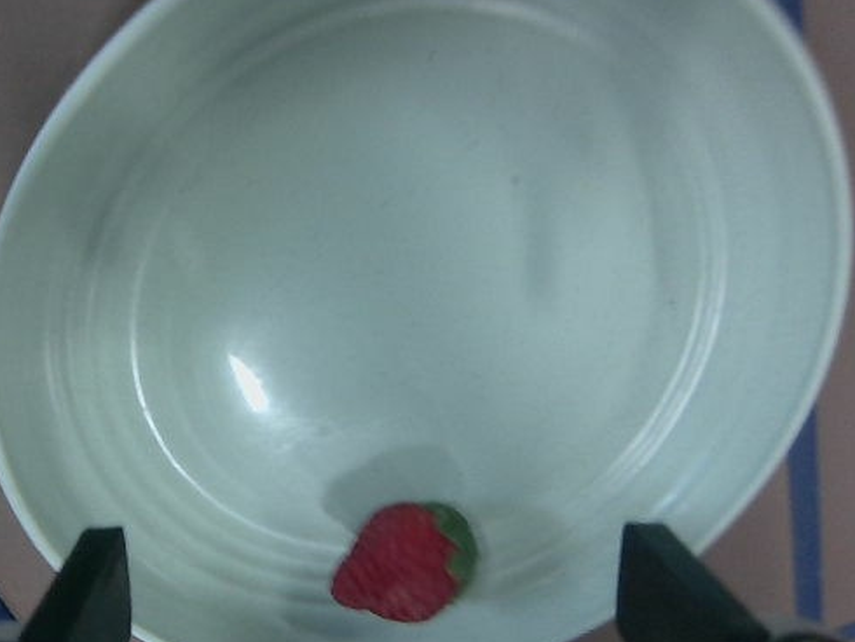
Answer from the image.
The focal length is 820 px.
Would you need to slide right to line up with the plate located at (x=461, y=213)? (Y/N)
Y.

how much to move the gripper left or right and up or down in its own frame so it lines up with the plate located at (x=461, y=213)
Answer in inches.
0.8 inches to the right, 2.4 inches up.

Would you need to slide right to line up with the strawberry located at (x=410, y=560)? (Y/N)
Y.

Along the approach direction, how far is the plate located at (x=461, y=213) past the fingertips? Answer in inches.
1.6 inches.

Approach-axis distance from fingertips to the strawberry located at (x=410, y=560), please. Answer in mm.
53 millimetres.

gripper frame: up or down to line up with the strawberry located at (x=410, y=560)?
Down.

